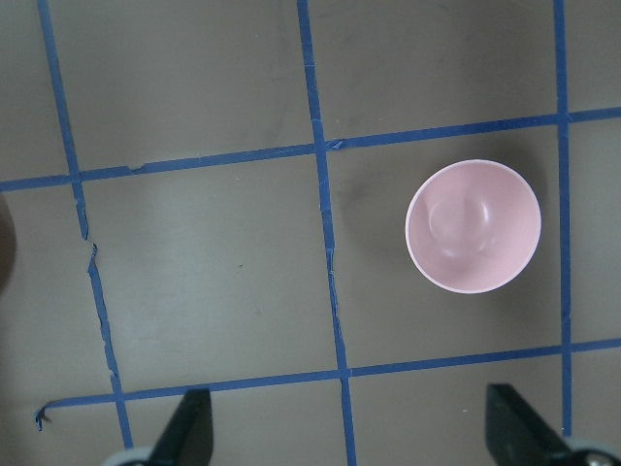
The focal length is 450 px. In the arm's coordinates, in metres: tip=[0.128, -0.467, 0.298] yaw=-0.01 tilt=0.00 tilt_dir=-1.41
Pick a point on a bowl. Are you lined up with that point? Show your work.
Bowl: at (473, 220)
Spot straight below the gripper: (326, 260)
Offset right in the picture ≈ 0.145 m
Offset up in the picture ≈ 0.037 m
Picture right, in the arm's axes = (cos(yaw), sin(yaw)) = (cos(-0.01), sin(-0.01)) = (1.000, -0.010)
Picture up, in the arm's axes = (-sin(yaw), cos(yaw)) = (0.010, 1.000)
Move = offset right × picture right + offset up × picture up = 0.145 × (1.000, -0.010) + 0.037 × (0.010, 1.000) = (0.145, 0.036) m
New position = tip + move = (0.128, -0.467) + (0.145, 0.036) = (0.273, -0.431) m
Distance to move = √(0.145² + 0.036²) = 0.149 m
Lined up (within 0.02 m)? 0.149 ≥ 0.02, so no
